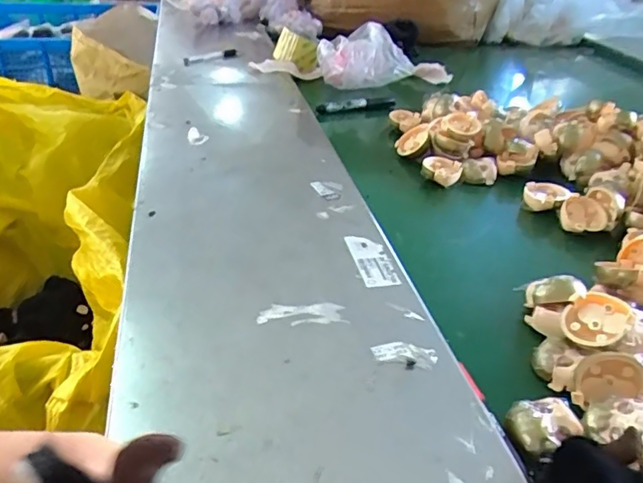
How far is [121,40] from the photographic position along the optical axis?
1450mm

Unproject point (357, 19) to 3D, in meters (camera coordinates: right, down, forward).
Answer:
(0.080, -0.491, 1.183)

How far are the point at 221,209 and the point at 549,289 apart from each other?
331mm

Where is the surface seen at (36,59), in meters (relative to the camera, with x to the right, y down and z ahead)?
(-0.920, -0.587, 1.724)

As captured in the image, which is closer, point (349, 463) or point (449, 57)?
point (349, 463)

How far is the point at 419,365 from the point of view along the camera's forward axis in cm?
38.5

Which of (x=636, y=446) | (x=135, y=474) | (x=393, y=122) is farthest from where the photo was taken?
(x=393, y=122)

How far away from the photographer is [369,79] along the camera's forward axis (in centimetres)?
94.3

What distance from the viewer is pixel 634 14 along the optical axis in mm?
1306

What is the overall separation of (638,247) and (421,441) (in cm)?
30.5

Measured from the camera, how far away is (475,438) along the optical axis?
0.331 metres

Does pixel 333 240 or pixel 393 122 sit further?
pixel 393 122

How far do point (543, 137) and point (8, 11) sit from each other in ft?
7.172

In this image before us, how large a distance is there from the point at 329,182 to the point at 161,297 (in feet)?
0.791

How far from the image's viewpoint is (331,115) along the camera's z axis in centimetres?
86.8

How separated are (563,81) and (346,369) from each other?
134.1 centimetres

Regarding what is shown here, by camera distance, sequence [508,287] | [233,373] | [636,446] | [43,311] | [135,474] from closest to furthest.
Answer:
[135,474] → [636,446] → [233,373] → [508,287] → [43,311]

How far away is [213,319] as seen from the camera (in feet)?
1.388

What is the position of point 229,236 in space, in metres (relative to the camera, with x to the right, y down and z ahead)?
(-0.092, -0.005, 0.532)

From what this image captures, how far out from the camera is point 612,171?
67.3 cm

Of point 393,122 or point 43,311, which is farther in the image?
point 43,311

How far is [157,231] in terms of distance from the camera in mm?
524

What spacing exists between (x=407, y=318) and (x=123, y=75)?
1048mm
